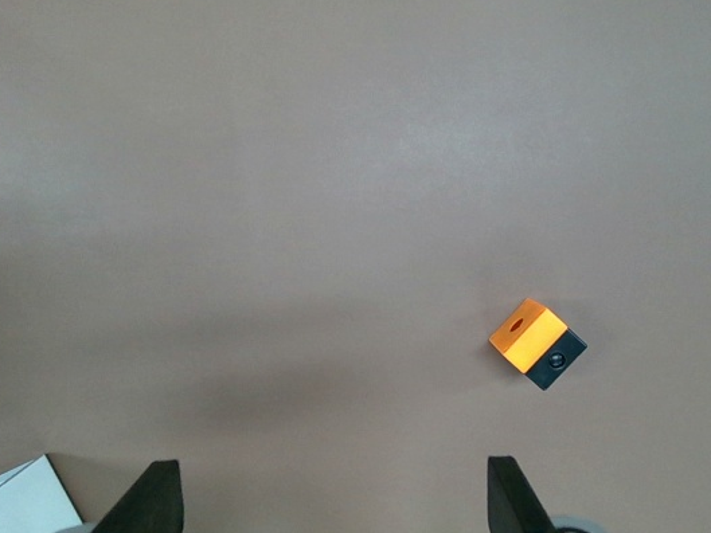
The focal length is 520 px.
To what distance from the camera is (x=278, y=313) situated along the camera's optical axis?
25.48 inches

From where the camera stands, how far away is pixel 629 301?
63.2 centimetres

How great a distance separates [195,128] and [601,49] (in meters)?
0.486

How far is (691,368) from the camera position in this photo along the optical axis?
0.639 m

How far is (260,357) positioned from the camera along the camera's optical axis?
0.654 meters

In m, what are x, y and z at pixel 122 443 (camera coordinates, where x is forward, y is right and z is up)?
(0.671, -0.300, -0.229)

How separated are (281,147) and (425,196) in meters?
0.181

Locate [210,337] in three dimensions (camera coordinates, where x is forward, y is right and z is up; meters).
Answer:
(0.653, -0.181, -0.089)

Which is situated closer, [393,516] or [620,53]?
[620,53]

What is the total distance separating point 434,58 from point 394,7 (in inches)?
2.91

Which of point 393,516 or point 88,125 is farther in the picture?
point 393,516

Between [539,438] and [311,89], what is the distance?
0.519 m

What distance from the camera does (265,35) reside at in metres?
0.610

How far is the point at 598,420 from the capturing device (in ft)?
2.133

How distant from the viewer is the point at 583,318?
636 millimetres

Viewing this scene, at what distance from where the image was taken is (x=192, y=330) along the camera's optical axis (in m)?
0.653

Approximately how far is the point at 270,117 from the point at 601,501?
64.5cm

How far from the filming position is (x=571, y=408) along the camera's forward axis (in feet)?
2.131

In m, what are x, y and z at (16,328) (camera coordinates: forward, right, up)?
(0.658, -0.425, -0.078)

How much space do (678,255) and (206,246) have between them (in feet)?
1.897

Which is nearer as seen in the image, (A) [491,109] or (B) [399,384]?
(A) [491,109]
